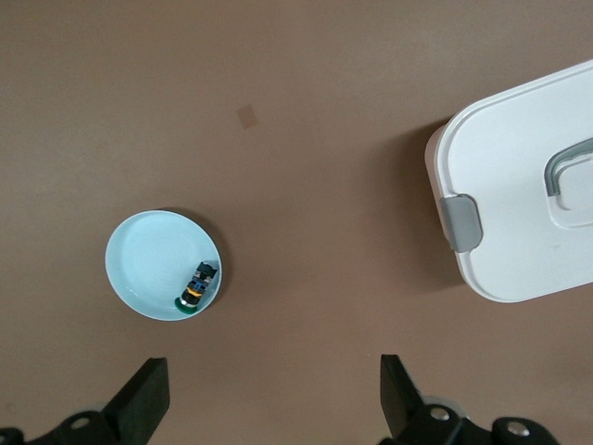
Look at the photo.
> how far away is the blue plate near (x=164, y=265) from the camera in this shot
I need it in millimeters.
577 mm or so.
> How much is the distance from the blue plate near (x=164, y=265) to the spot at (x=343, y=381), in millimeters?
It comes to 363 mm.
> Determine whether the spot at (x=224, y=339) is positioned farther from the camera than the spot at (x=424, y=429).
yep
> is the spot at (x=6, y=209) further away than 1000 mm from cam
nope
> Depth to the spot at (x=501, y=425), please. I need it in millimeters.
About 97 mm from the camera.
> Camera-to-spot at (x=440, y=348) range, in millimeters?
Somewhere near 604 mm.
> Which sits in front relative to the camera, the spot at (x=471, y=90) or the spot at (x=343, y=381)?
The spot at (x=471, y=90) is closer.
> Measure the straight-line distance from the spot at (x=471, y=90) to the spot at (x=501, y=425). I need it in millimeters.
Roughly 511 mm in a straight line.
